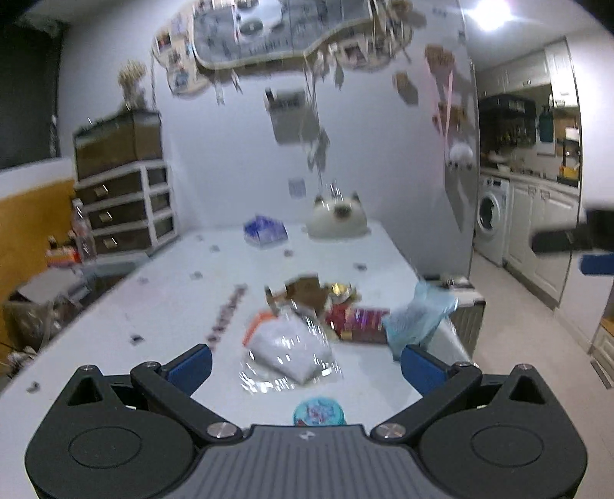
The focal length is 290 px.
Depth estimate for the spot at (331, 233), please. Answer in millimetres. From the lens, the spot at (331, 233) is about 802 mm away.
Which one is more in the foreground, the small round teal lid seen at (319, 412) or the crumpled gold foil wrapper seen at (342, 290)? Weighing the small round teal lid seen at (319, 412) against the crumpled gold foil wrapper seen at (342, 290) for camera distance, the nearer is the small round teal lid.
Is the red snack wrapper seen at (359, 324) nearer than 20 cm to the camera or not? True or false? false
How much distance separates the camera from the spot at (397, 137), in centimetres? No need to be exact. The distance from the camera to the spot at (397, 137) is 86 cm.
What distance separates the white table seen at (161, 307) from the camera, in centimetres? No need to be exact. In this image, the depth of the white table seen at (161, 307) is roughly 51 cm.
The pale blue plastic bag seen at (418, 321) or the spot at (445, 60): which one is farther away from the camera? From the camera's viewpoint, the farther of the pale blue plastic bag seen at (418, 321) and the spot at (445, 60) is the spot at (445, 60).
